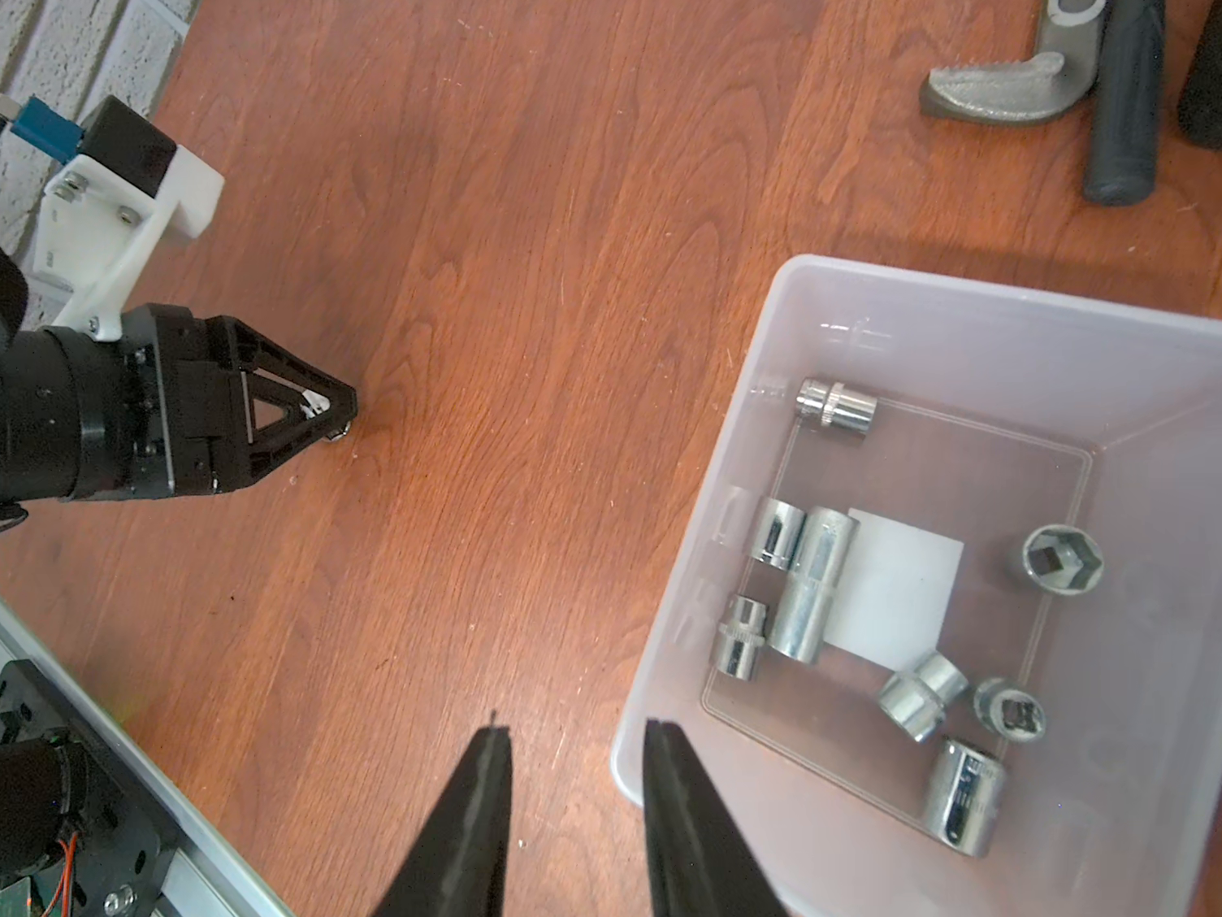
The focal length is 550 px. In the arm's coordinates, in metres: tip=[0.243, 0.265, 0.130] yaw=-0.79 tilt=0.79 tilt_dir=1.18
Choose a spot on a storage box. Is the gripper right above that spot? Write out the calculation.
Storage box: at (780, 307)
Going straight down, the gripper lands at: (697, 680)
Gap right in the picture ≈ 0.038 m
Gap up in the picture ≈ 0.101 m
Picture right, in the arm's axes = (cos(yaw), sin(yaw)) = (cos(-0.79), sin(-0.79)) = (0.704, -0.710)
Picture up, in the arm's axes = (-sin(yaw), cos(yaw)) = (0.710, 0.704)
Move = gap right * picture right + gap up * picture up = 0.038 * (0.704, -0.710) + 0.101 * (0.710, 0.704) = (0.098, 0.044) m
Target = tip + move = (0.243, 0.265) + (0.098, 0.044) = (0.341, 0.309) m
Distance to move = sqrt(0.098^2 + 0.044^2) = 0.107 m
Lined up (within 0.02 m)? 0.107 >= 0.02, so no
